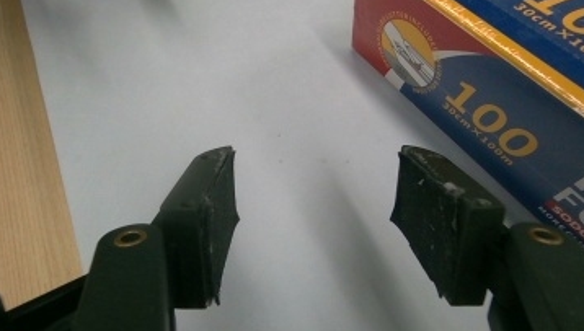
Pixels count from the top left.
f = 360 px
Is the spot at pixel (529, 238) less than 4 cm away from where the picture was taken? Yes or no?
=> No
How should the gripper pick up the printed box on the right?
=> Grip it gently across its narrow sides so the packaging isn't crushed.
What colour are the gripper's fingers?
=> Black
Identify whichever of the box near (540, 90) and the spot at pixel (376, 172) lies farther from the camera.
=> The spot at pixel (376, 172)
Please give distance of the spot at pixel (529, 238) from the box near (540, 90). No need to be exact.
=> 6 cm
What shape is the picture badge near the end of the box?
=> Round
What's the camera depth reading for the spot at pixel (255, 70)? No need to be exact.
=> 19 cm
